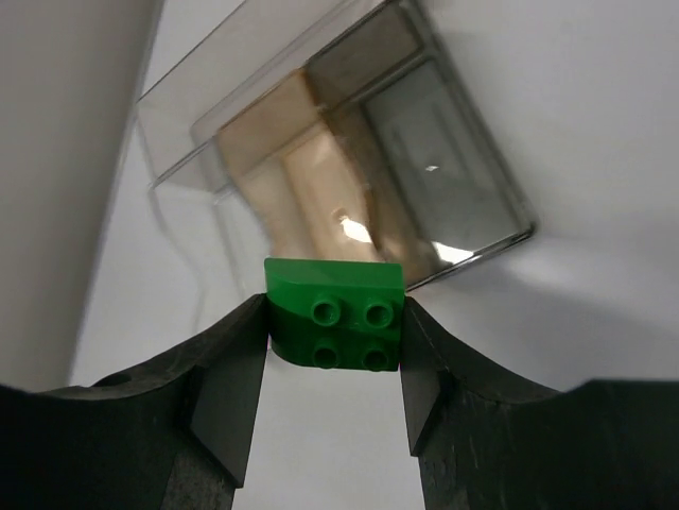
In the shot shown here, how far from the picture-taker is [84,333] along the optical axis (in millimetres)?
463

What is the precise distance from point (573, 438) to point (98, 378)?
20.48 inches

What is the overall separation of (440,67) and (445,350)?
248 mm

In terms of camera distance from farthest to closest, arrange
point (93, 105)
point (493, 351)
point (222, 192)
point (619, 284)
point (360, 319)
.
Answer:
point (93, 105)
point (222, 192)
point (493, 351)
point (619, 284)
point (360, 319)

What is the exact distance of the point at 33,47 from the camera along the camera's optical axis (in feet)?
1.305

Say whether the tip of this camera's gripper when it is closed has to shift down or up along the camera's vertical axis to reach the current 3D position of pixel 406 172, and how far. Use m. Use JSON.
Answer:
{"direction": "up", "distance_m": 0.075}

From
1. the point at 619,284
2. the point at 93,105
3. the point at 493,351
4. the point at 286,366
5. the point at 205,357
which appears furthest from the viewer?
the point at 93,105

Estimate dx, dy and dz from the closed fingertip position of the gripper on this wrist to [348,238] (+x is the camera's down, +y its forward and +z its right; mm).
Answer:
(-29, 166, 6)

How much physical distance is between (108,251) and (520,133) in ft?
1.377

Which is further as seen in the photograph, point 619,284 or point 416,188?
point 416,188

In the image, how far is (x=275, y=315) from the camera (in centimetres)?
13.5

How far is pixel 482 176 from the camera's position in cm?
27.2

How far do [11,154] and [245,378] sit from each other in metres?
0.448

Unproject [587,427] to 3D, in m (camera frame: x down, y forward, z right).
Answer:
(0.015, 0.035, 0.020)

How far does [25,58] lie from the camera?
0.396 metres

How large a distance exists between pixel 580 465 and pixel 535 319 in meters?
0.240

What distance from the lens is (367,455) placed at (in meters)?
0.301

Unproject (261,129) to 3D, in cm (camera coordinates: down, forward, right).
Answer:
(-9.0, 30.6, -6.4)

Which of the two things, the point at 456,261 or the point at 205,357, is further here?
the point at 456,261

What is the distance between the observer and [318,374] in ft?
1.057

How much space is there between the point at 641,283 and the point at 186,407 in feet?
0.822

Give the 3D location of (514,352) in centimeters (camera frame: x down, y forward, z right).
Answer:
(6.3, 26.0, 10.4)

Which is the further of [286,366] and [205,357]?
[286,366]

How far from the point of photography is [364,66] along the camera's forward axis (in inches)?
11.11

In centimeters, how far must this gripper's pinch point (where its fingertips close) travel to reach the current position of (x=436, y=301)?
15.0

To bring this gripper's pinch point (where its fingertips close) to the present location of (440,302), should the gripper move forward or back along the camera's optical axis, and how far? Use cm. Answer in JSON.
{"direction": "forward", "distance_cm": 13.3}

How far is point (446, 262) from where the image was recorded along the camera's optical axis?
0.921 feet
